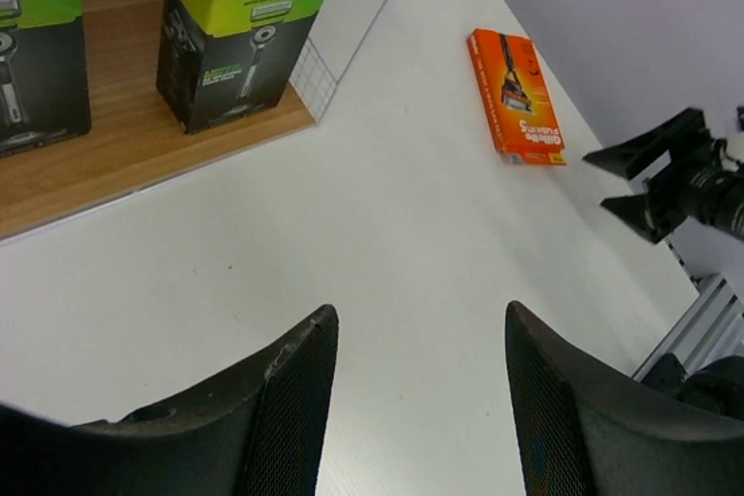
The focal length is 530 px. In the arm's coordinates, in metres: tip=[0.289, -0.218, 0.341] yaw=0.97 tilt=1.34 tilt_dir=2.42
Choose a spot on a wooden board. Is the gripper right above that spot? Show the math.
Wooden board: pixel (136, 146)
Going straight down, the gripper lands at: (232, 427)
Error right in the image ≈ -0.114 m
Error up in the image ≈ 0.220 m
Image right, in the arm's axes = (cos(yaw), sin(yaw)) = (cos(0.97), sin(0.97)) = (0.565, 0.825)
Image up, in the arm's axes = (-sin(yaw), cos(yaw)) = (-0.825, 0.565)
Move = error right · image right + error up · image up = -0.114 · (0.565, 0.825) + 0.220 · (-0.825, 0.565) = (-0.246, 0.030) m
New position = tip + move = (0.289, -0.218) + (-0.246, 0.030) = (0.043, -0.188) m
Length of the move = √((-0.246)² + 0.030²) = 0.248 m
Lined up (within 0.02 m)? 0.248 ≥ 0.02, so no
